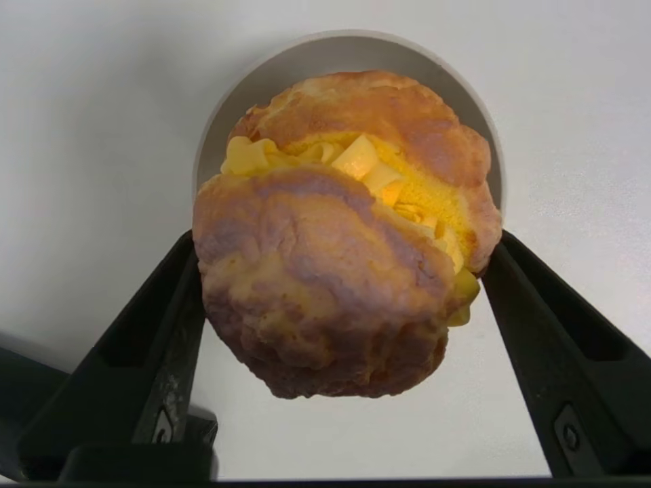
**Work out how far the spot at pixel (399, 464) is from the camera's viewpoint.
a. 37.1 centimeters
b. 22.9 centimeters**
b

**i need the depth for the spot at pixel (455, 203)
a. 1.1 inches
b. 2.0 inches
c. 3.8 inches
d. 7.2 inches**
c

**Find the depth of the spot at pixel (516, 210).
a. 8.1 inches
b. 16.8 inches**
a

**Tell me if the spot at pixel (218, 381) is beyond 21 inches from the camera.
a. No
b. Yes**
a

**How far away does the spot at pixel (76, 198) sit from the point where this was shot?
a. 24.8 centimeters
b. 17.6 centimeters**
a

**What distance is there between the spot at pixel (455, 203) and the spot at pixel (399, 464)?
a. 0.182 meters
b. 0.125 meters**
a

